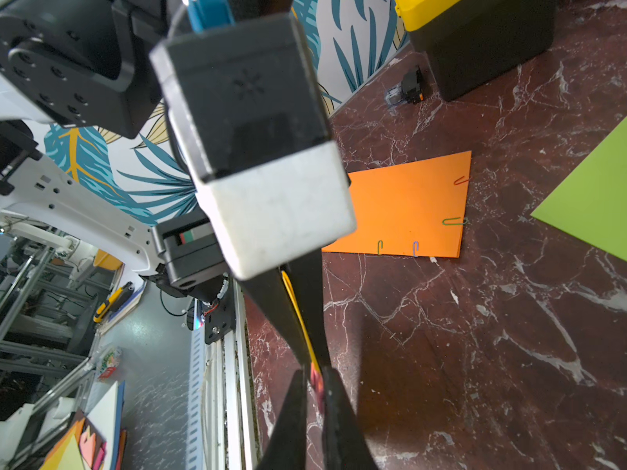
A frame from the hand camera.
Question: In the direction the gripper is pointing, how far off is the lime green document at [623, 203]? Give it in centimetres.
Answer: approximately 16.8 centimetres

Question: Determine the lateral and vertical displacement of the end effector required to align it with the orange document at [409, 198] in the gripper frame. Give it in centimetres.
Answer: right: 13.7 centimetres; down: 4.2 centimetres

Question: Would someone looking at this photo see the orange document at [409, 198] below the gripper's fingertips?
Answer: no

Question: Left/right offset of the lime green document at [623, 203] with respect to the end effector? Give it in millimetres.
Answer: right: 284 millimetres

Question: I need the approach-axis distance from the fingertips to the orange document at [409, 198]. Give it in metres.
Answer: approximately 0.300 metres

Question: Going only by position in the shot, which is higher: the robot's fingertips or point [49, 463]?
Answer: the robot's fingertips

